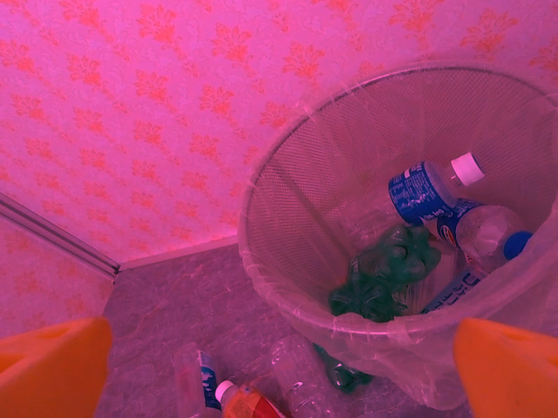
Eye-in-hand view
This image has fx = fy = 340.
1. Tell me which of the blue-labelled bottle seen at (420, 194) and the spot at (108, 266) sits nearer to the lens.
The blue-labelled bottle seen at (420, 194).
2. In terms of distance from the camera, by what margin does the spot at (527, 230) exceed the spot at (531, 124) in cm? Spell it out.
Six centimetres.
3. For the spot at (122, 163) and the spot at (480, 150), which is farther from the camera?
The spot at (122, 163).
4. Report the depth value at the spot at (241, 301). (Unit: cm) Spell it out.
Sixty-three centimetres.
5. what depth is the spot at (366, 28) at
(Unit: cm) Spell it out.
Forty-one centimetres.
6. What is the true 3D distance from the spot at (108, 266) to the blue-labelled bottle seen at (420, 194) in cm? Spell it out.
Eighty-four centimetres.
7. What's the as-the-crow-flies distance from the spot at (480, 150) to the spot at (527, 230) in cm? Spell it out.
Nine centimetres.
